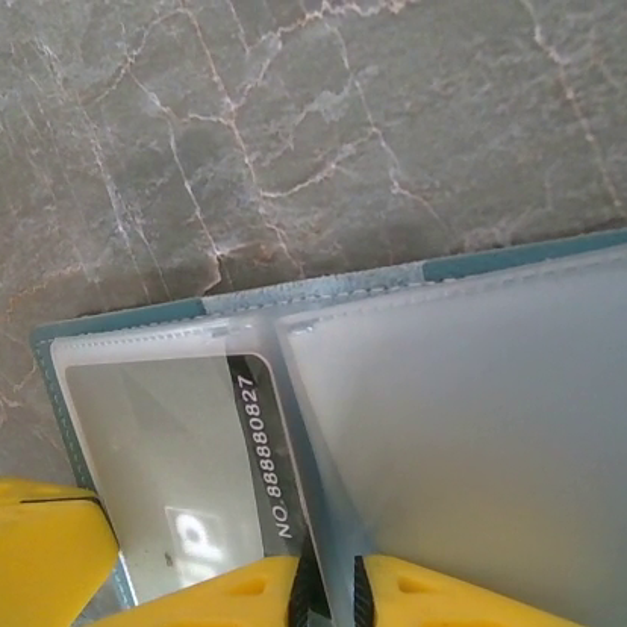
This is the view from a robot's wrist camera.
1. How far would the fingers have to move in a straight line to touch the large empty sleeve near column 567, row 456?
approx. 44 mm
